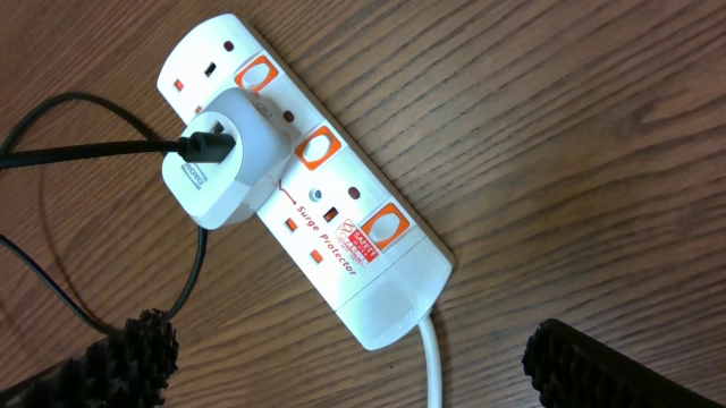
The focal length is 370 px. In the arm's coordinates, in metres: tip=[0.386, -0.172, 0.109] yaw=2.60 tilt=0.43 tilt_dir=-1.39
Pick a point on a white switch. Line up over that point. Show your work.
White switch: at (387, 224)
Where the gripper would land: (414, 252)
Error right in the image ≈ -0.014 m
Error up in the image ≈ 0.013 m
Image right, in the arm's axes = (cos(yaw), sin(yaw)) = (cos(2.60), sin(2.60)) = (-0.857, 0.516)
Image up, in the arm's axes = (-sin(yaw), cos(yaw)) = (-0.516, -0.857)
Move = error right × image right + error up × image up = -0.014 × (-0.857, 0.516) + 0.013 × (-0.516, -0.857) = (0.005, -0.018) m
Goal = tip + move = (0.386, -0.172) + (0.005, -0.018) = (0.391, -0.190) m
Distance to move = √(0.005² + (-0.018)²) = 0.019 m
Lined up before the move (within 0.02 m)? 0.019 < 0.02, so yes
